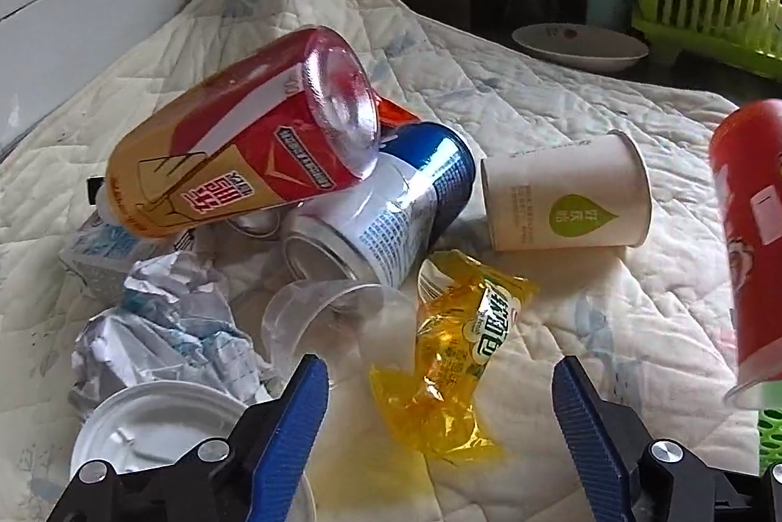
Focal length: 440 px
Operator: Any idea how wide the paper cup seen at <581, 194> is? A rough figure will do. Tell me briefly.
Robot: Around 54 mm, I'd say.
Operator: Give the depth of the paper cup seen at <581, 194> relative to the camera. A rough figure will do. Tell me briefly.
Robot: Estimated at 213 mm.
Operator: Let me know the depth of the yellow snack wrapper seen at <470, 303>. A rough figure will do. Tell me briefly.
Robot: Approximately 158 mm.
Operator: Which is further off, the basket seen at <755, 20> or the white lid seen at <145, 426>? Tell me briefly.
Robot: The basket, it's more distant.
